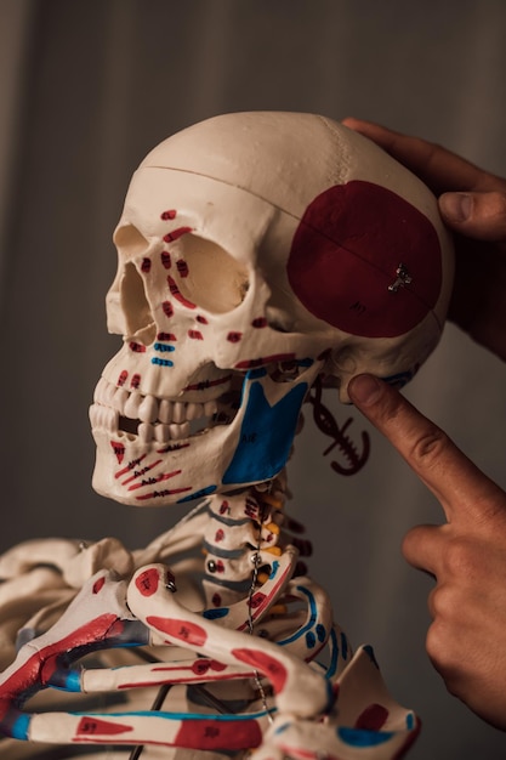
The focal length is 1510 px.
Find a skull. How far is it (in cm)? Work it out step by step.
Location: (257, 299)
Opposite edges: (108, 495), (374, 146)
Size in pixels = sqrt((374 - 108)**2 + (495 - 146)**2) = 439 px
Real size ~ 22.0 cm
Depth = focal length * real size / size in pixels = 1510 * 22.0 / 439 = 75.7 cm
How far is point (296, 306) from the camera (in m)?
0.76
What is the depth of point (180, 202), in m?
0.73
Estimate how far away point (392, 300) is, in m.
0.76
